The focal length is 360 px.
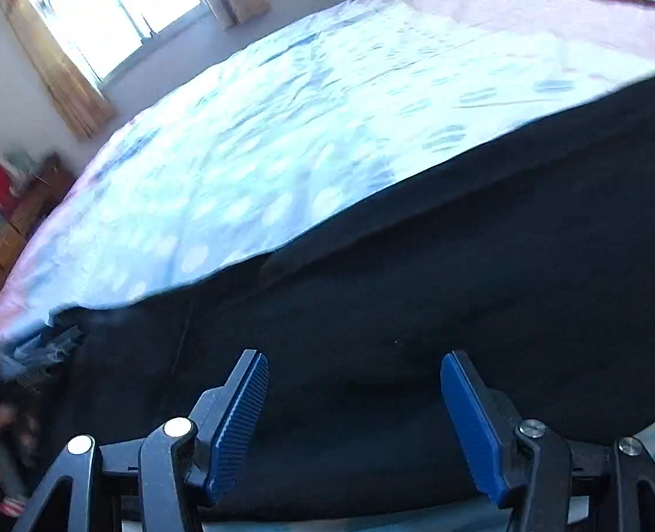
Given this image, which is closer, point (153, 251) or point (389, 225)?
point (389, 225)

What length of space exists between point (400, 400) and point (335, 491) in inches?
1.82

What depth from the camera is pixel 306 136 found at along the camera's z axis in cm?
34.5

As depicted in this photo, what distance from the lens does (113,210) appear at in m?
0.549

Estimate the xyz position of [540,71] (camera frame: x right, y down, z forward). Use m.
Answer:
(0.152, -0.142, 0.197)

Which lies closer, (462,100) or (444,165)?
(444,165)

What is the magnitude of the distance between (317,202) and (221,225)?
114mm

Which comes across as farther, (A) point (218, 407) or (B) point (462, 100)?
(B) point (462, 100)

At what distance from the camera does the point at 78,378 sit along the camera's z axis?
0.262 meters

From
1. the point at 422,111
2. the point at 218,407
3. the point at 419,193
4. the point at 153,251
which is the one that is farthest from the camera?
the point at 153,251

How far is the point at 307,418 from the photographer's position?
0.482ft

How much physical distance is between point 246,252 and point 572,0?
23.39 inches

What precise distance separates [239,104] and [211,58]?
71.95 inches

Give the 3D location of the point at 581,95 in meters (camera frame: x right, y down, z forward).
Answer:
(0.146, -0.100, 0.151)

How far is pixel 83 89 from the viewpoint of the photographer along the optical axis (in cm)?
179.7

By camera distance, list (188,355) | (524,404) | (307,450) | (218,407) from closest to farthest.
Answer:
(218,407)
(524,404)
(307,450)
(188,355)

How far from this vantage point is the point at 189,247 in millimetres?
312

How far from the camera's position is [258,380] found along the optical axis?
0.347 ft

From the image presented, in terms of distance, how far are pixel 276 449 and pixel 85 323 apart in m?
0.285

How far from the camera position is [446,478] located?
0.106m

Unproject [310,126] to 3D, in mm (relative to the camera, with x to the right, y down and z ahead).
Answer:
(-19, -149, 362)

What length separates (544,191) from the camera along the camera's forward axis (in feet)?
0.448

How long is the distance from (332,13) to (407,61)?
81.4 centimetres
